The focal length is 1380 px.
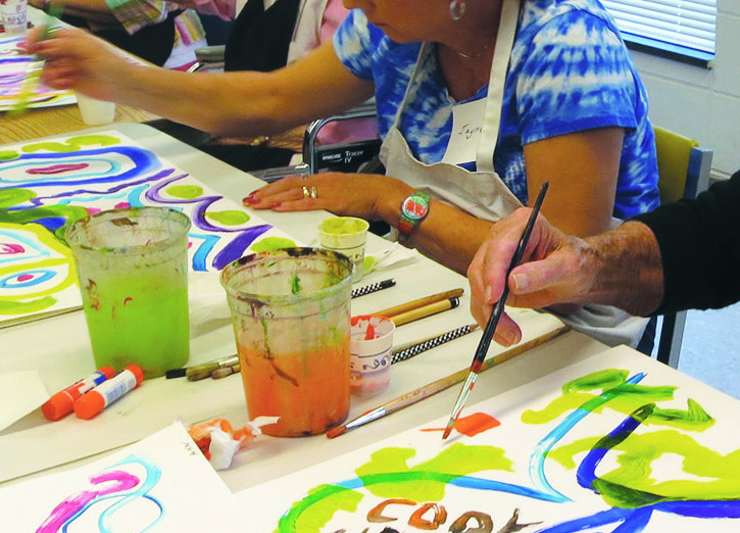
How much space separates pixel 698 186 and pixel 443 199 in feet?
1.17

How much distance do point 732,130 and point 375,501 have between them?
2495 mm

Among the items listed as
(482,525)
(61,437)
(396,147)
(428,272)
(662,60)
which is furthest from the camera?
(662,60)

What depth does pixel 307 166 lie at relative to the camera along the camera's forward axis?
222cm

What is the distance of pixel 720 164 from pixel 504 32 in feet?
5.84

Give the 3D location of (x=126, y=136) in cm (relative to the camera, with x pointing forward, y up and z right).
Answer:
(219, 20, -37)

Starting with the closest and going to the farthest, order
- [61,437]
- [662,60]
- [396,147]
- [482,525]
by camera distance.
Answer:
1. [482,525]
2. [61,437]
3. [396,147]
4. [662,60]

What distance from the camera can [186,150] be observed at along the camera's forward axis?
2090mm

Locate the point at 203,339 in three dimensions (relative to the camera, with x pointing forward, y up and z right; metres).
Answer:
(1.46, -0.08, -0.17)

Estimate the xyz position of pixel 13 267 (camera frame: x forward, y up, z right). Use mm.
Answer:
(1686, -1, -418)

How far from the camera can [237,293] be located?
124cm

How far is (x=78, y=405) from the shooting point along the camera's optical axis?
1.31 meters

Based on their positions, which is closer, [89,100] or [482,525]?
[482,525]

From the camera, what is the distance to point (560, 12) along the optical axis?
5.95 feet

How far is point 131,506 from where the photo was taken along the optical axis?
1150mm

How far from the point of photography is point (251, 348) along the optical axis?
1.24m

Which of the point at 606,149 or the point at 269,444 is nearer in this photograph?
the point at 269,444

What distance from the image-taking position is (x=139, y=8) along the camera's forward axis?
10.6ft

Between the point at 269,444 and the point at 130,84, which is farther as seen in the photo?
the point at 130,84

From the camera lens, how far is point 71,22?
3.24 metres

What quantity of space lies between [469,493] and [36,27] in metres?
1.80

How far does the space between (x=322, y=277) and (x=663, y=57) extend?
8.20ft

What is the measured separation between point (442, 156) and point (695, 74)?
1.70 meters
